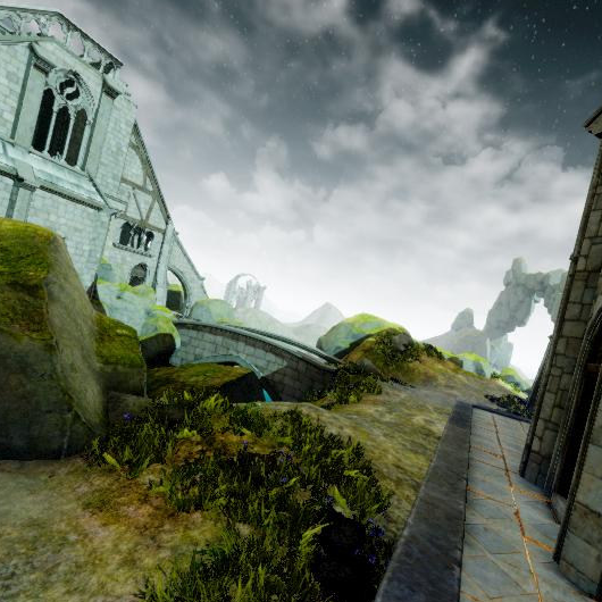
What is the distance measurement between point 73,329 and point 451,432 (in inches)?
379

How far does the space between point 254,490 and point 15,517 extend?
2.57 meters

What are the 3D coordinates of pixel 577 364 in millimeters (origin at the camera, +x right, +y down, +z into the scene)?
(5605, 1289, 7000)

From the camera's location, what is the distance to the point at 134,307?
877 inches

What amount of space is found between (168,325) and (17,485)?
1883cm

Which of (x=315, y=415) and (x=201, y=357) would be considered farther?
(x=201, y=357)

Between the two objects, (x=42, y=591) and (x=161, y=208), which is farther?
(x=161, y=208)

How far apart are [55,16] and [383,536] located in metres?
24.6

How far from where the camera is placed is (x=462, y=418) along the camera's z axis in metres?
12.3

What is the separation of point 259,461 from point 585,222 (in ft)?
28.1

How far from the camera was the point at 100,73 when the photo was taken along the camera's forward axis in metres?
20.3

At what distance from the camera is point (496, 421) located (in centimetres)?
1382

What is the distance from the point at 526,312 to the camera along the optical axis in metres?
68.1

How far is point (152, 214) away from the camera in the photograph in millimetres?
28664

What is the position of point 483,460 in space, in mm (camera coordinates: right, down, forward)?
(4445, 3899, 8427)

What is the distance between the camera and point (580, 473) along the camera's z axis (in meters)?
4.65

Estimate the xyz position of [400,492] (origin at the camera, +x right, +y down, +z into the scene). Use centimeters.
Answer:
(172, 331, 602)

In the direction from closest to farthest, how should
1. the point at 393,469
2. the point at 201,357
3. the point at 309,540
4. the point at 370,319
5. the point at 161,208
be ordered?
the point at 309,540, the point at 393,469, the point at 201,357, the point at 370,319, the point at 161,208

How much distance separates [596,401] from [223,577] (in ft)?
16.8

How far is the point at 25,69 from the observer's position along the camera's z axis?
17.7 meters

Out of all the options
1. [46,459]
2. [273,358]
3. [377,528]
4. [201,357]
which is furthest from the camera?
[201,357]

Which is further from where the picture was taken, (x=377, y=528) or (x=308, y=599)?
(x=377, y=528)

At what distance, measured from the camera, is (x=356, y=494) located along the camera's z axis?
487 cm
